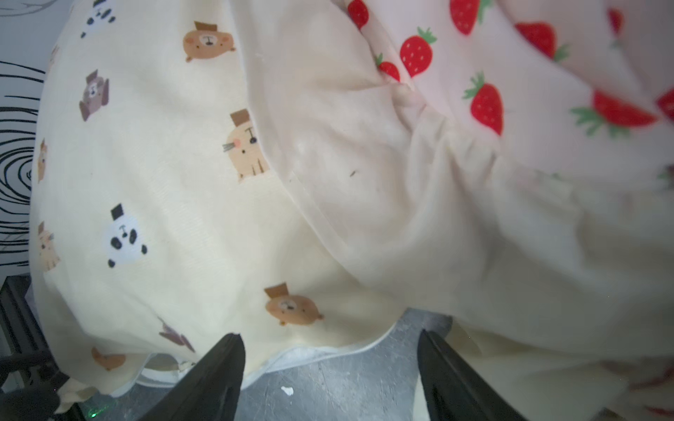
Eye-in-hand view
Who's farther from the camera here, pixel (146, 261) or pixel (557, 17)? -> Pixel (146, 261).
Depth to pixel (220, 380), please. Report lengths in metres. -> 0.076 metres.
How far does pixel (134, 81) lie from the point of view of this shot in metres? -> 0.133 metres.
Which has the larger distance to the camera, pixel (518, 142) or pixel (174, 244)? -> Pixel (174, 244).
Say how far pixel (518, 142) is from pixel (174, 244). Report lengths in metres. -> 0.160 metres.
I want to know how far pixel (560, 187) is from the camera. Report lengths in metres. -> 0.081 metres.
